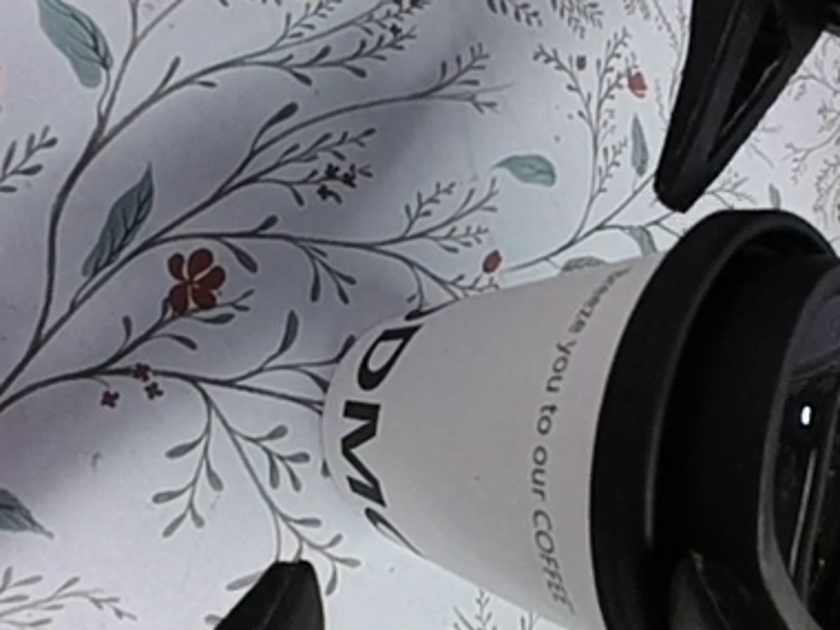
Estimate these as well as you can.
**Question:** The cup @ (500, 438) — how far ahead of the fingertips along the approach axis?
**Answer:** 0.024 m

